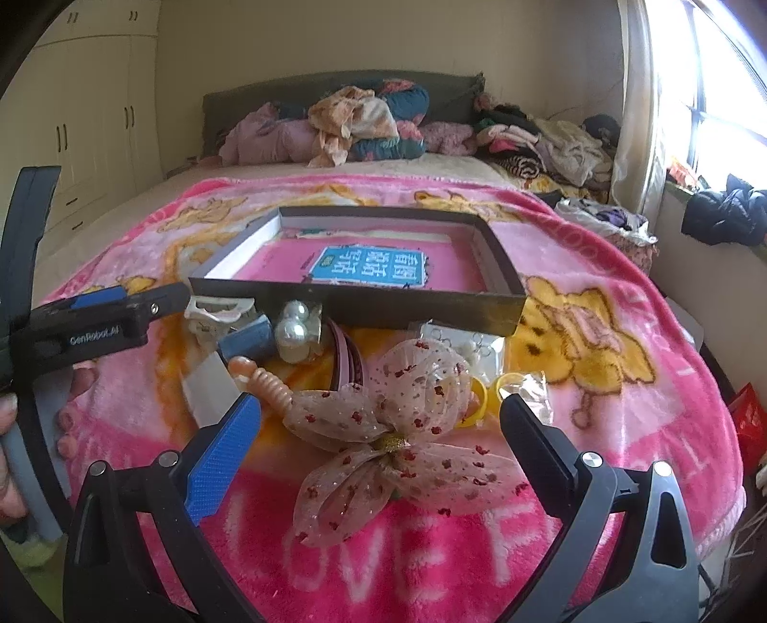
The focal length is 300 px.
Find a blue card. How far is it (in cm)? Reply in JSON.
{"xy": [353, 264], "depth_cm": 32.3}
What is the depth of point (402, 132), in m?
1.097
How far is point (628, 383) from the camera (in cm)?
18.8
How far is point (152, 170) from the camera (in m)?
1.955
